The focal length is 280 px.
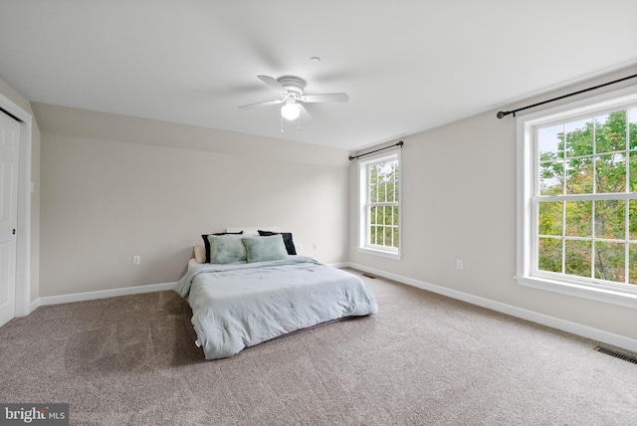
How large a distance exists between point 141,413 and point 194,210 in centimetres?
301

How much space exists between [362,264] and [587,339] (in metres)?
3.19

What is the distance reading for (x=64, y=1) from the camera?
1624 millimetres

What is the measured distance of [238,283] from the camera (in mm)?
2707

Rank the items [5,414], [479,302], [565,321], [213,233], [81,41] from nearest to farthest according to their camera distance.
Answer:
[5,414] < [81,41] < [565,321] < [479,302] < [213,233]

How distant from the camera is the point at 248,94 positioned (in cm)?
286

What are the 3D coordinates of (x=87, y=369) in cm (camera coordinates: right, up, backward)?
(-164, -111, -197)

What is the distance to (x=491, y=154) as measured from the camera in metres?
3.26

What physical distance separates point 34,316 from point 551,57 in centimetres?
541

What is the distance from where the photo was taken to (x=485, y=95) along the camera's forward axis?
2.87 meters

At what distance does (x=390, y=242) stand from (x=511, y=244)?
197cm

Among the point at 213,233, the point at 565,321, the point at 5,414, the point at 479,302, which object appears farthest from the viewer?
the point at 213,233

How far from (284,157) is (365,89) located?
239 centimetres

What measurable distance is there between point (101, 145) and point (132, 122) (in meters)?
0.56

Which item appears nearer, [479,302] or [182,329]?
[182,329]

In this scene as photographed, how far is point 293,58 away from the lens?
219 centimetres

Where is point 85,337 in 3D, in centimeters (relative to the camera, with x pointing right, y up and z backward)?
(-206, -110, -246)

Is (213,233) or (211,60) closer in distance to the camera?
(211,60)

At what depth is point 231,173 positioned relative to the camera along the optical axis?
176 inches

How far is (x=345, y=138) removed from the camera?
14.9 ft

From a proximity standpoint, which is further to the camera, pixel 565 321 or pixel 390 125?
pixel 390 125

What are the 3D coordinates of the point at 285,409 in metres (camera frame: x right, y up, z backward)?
(-0.19, -1.14, -1.61)

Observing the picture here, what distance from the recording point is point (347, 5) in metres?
1.64
